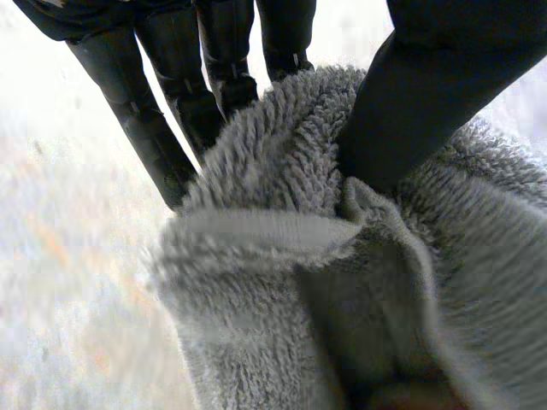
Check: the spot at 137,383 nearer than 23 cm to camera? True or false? false
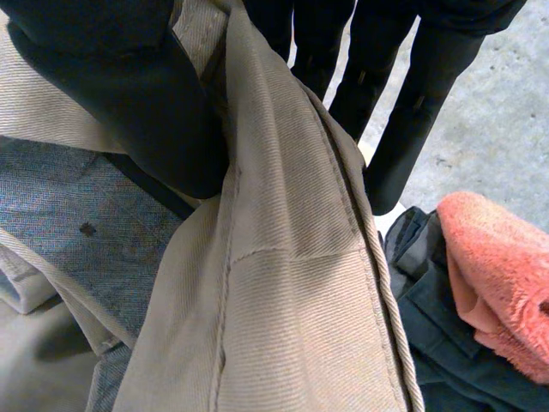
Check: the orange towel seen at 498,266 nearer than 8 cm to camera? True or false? false
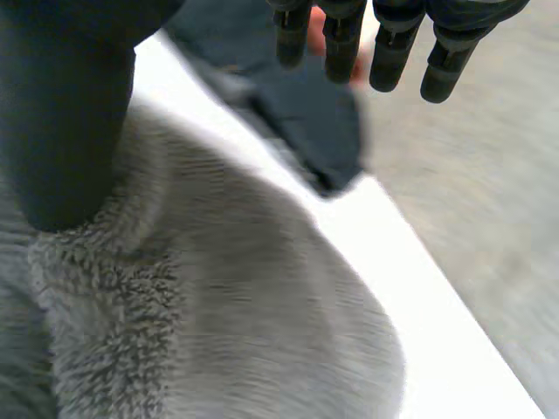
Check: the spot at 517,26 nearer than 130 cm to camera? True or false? true
